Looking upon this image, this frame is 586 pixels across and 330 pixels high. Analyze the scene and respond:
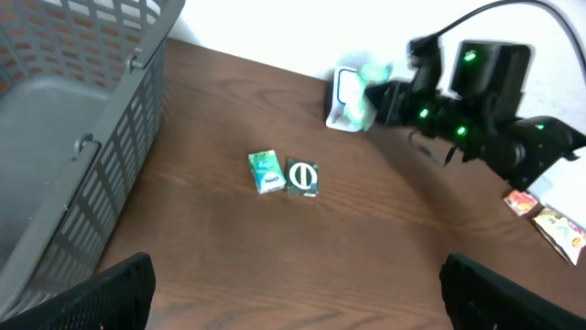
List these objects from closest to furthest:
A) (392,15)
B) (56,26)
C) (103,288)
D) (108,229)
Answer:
1. (103,288)
2. (108,229)
3. (56,26)
4. (392,15)

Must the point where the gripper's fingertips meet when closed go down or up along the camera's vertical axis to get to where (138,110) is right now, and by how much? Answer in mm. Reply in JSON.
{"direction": "up", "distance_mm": 101}

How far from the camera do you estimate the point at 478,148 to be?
32.6 centimetres

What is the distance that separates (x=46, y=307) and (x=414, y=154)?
0.749 metres

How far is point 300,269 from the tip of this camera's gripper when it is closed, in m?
0.446

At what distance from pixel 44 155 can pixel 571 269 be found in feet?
3.655

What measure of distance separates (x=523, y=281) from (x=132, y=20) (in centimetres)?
89.5

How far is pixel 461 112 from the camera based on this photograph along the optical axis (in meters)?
0.356

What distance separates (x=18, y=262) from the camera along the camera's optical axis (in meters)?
0.210

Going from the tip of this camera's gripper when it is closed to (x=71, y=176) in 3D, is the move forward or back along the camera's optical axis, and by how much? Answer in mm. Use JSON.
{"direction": "forward", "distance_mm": 149}

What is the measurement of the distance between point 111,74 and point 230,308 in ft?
1.487

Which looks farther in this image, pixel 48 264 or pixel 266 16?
pixel 266 16

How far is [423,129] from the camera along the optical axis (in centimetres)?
39.9

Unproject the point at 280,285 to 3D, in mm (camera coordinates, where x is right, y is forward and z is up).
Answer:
(-24, 494, -199)

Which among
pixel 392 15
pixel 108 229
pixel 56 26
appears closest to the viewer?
pixel 108 229

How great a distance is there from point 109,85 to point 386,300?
0.646 meters

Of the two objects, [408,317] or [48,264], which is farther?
[408,317]

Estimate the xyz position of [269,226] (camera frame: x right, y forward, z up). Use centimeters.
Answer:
(-4.6, 53.7, -11.0)

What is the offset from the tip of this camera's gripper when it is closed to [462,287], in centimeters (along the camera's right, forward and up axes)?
(4.7, -1.5, 0.1)

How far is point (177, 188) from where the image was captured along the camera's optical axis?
0.521m

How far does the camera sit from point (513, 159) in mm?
297

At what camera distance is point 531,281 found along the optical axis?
2.115 feet

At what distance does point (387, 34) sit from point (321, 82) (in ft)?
0.619

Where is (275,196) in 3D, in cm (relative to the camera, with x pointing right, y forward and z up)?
(-3.8, 56.8, -5.9)

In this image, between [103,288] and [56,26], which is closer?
[103,288]

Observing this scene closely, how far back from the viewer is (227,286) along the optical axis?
0.470 m

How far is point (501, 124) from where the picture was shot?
12.81 inches
